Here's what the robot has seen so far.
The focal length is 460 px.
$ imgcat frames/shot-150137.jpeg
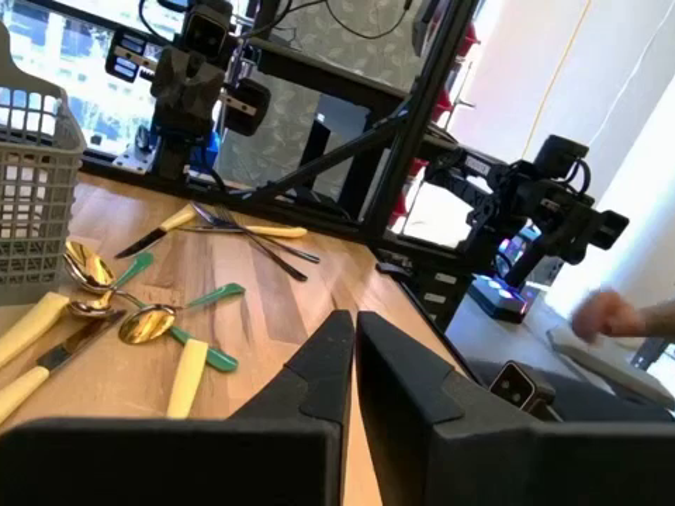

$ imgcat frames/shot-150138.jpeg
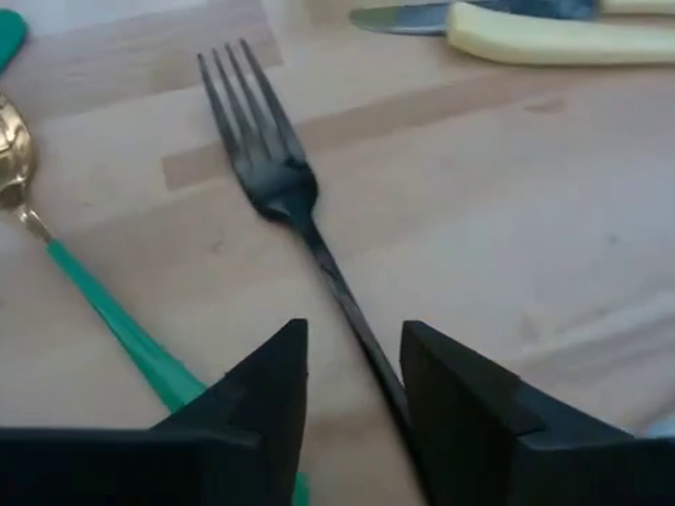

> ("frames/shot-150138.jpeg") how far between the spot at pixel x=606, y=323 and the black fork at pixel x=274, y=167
Approximately 5.1 inches
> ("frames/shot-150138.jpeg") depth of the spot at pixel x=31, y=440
Approximately 1.3 inches
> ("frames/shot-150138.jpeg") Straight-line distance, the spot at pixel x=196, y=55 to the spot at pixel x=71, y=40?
Approximately 2.1 inches
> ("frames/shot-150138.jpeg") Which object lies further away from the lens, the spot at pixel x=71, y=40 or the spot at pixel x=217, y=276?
The spot at pixel x=71, y=40
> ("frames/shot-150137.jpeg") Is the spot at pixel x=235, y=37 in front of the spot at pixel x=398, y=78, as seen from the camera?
Yes
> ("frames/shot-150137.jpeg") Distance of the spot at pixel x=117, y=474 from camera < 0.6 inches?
No
